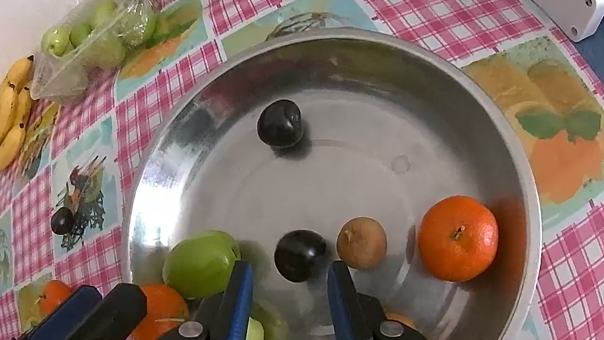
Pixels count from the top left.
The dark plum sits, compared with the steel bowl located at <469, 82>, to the left in the photo.
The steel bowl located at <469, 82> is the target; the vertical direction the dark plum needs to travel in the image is up.
